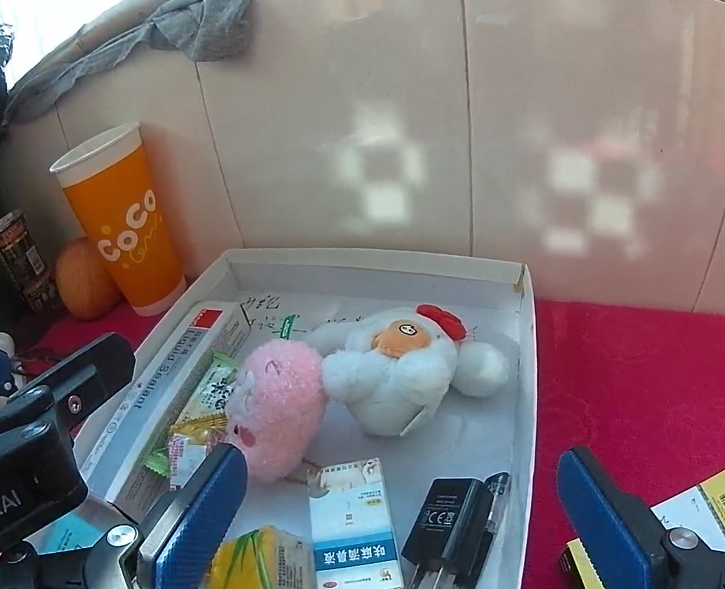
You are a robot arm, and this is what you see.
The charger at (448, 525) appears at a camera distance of 15.9 cm.
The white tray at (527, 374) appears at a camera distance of 21.4 cm.
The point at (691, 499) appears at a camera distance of 14.0 cm.
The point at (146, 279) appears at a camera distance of 34.7 cm.
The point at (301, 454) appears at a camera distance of 20.1 cm.
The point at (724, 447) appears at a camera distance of 17.4 cm.
